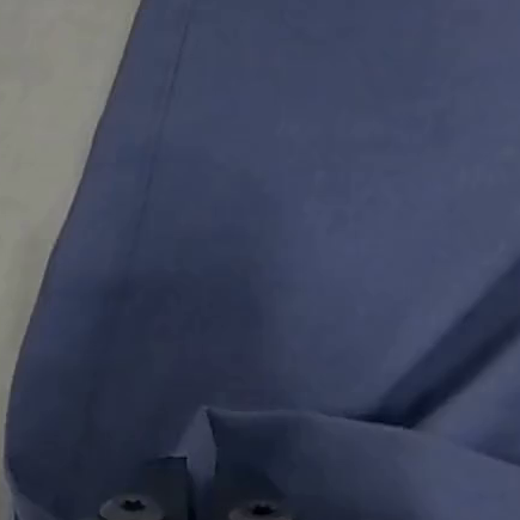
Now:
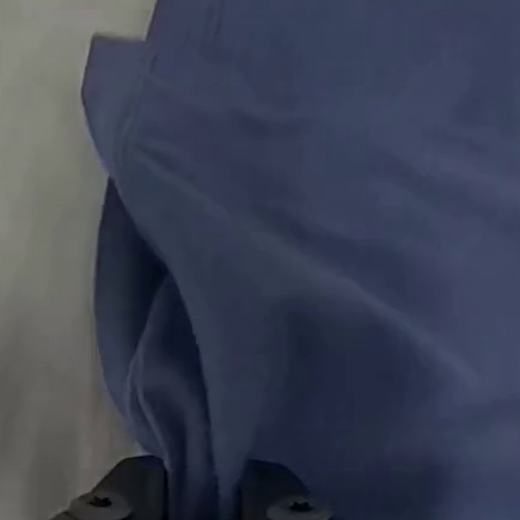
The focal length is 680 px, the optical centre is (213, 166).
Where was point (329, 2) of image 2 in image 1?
[243, 49]
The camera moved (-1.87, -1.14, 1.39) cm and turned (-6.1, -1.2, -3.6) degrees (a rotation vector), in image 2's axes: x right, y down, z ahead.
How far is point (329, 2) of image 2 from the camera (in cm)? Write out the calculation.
Same point in image 1: (243, 49)
Lens distortion: small
With the camera's turn undone = (243, 49) rotated by (6.1, 1.2, 3.6) degrees = (268, -25)
Parallax in x = 268 − 329 = -61 px
Pixels from centre = 268 − 213 = 55 px
Depth = (focal length × move right − pixels from centre × move ahead) / parallax = (680 × (-1.87) − 55 × 1.39) / (-61) = (-1271.6 − 76.45) / (-61) = -1348.05 / (-61) = 22.1 cm
